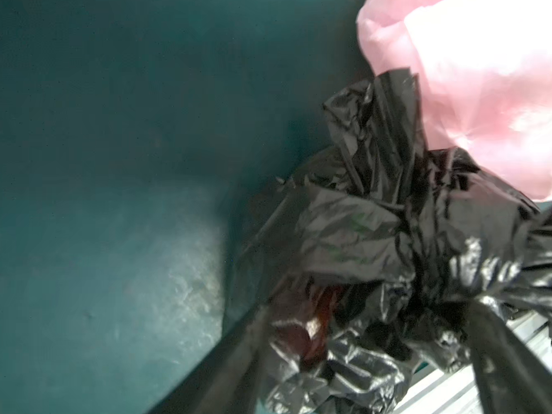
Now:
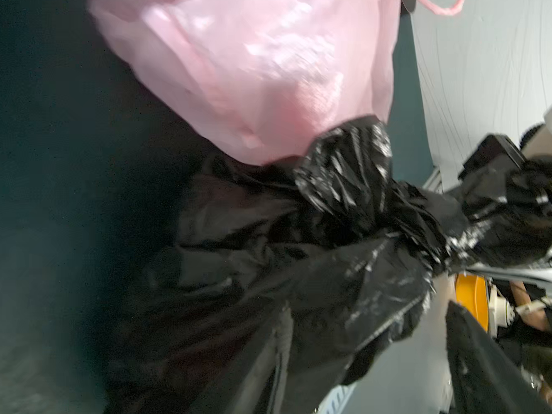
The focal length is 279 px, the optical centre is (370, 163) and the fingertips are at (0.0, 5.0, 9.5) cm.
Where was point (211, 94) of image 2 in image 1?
[435, 90]
